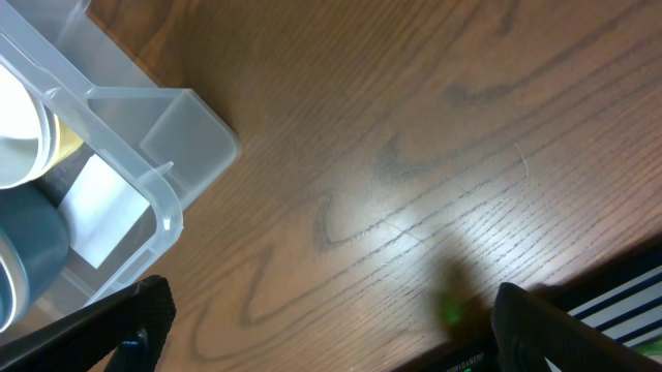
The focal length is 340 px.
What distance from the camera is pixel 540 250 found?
0.28 metres

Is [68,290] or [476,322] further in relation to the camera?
[68,290]

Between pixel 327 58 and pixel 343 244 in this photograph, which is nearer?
pixel 327 58

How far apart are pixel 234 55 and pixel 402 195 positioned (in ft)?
0.58

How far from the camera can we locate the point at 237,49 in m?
0.26

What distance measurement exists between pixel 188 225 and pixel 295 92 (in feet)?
0.57

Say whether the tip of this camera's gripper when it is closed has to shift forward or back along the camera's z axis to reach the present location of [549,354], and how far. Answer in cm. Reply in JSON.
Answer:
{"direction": "back", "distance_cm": 2.6}

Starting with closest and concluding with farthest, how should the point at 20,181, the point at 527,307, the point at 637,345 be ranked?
the point at 527,307 → the point at 20,181 → the point at 637,345

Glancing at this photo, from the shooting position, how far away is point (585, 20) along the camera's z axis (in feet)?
0.72

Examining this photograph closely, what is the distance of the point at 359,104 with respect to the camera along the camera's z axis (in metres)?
0.26

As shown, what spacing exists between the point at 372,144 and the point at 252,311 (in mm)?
223

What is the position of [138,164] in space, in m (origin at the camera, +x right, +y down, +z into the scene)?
(-0.093, -0.010, 0.163)

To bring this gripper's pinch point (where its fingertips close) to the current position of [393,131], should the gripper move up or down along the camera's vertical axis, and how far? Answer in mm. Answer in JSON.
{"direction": "up", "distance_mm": 77}

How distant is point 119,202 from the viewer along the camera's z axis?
0.33 meters

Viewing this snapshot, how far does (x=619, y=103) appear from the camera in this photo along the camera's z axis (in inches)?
9.20

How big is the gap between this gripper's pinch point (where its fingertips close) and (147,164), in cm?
12.3

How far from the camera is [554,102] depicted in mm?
240

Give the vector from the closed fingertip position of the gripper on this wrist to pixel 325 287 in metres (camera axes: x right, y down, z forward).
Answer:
(-0.002, 0.067, 0.237)

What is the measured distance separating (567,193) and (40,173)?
41.1 cm

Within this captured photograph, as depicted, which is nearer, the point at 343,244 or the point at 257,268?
the point at 343,244

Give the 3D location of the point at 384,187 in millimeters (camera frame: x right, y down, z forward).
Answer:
(48, 2, 285)

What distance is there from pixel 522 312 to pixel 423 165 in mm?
202

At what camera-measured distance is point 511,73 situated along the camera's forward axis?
23.8 cm

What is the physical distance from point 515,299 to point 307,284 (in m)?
0.27

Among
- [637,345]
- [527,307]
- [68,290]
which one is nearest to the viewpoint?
[527,307]

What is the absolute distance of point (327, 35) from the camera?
0.25 meters

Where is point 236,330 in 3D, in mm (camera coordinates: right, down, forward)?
(-102, 163, 373)
